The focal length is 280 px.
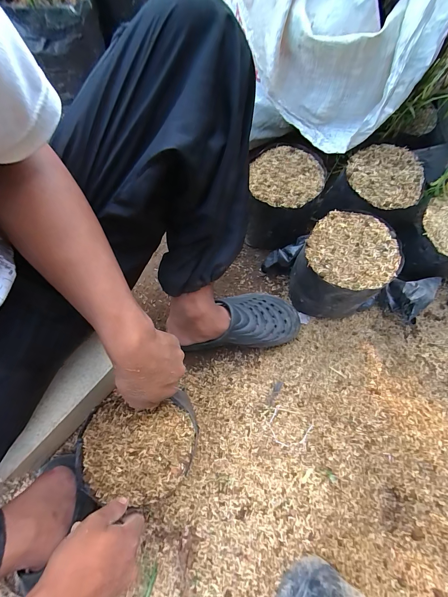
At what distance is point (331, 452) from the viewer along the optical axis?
1.558 feet

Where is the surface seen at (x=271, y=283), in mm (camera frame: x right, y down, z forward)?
(111, -35, 658)

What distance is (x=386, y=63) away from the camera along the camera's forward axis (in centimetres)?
51.9

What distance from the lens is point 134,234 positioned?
0.356 m

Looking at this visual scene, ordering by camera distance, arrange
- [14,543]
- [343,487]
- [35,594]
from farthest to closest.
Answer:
[343,487]
[14,543]
[35,594]

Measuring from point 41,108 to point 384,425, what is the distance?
2.030 ft

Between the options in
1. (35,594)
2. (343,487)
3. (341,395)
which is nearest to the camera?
(35,594)

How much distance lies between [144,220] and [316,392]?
0.451m

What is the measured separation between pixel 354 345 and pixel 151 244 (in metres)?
0.484

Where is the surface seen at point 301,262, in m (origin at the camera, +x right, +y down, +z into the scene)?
(0.141, -0.066, 0.507)

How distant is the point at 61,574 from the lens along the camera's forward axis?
0.267m

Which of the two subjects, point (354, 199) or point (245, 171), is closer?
point (245, 171)

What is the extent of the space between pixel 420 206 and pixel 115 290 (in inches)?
24.53

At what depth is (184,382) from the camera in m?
0.576

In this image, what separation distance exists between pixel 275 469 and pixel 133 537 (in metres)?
0.248

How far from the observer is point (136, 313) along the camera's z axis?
30.6cm

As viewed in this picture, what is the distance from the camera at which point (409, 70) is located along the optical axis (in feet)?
1.701

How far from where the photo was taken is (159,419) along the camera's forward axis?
39.0 centimetres

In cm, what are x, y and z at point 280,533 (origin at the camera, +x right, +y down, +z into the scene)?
(8.2, 34.3, 40.8)

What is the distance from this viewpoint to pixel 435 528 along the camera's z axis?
19.88 inches

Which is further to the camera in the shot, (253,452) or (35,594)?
(253,452)

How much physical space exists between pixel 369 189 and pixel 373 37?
0.789 feet

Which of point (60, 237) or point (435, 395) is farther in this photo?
point (435, 395)
